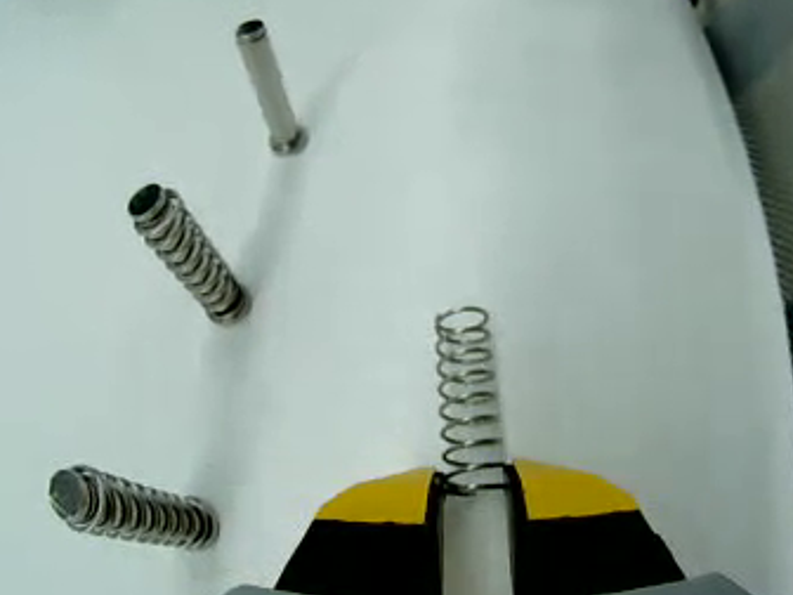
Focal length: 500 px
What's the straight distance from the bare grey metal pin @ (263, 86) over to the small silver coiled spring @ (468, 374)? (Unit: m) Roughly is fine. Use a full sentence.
The Euclidean distance from the bare grey metal pin @ (263, 86) to the small silver coiled spring @ (468, 374) measures 0.13 m.
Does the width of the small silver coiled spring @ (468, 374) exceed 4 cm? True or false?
false
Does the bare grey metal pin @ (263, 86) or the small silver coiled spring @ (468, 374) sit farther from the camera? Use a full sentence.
Between the bare grey metal pin @ (263, 86) and the small silver coiled spring @ (468, 374), the object deeper in the scene is the bare grey metal pin.
